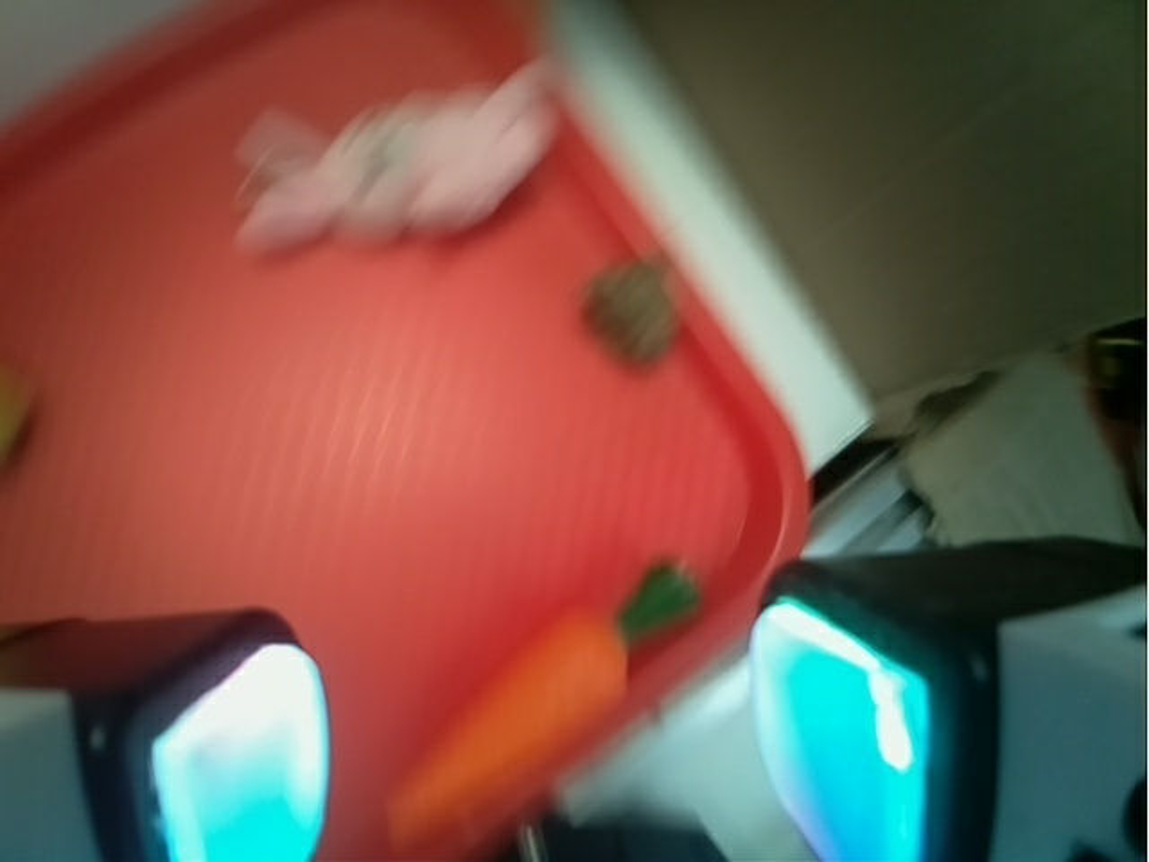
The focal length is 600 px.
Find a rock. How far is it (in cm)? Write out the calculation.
Position in the image: (631, 313)
Endpoints: (620, 264), (640, 364)
Span in the image = sqrt((640 - 620)^2 + (364 - 264)^2) = 102 px
Physical span ≈ 3.9 cm
Distance = focal length * physical span / span in the image = 600 * 3.9 / 102 = 22.9 cm
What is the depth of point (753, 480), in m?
0.227
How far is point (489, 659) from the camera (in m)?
0.208
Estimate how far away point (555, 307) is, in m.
0.227
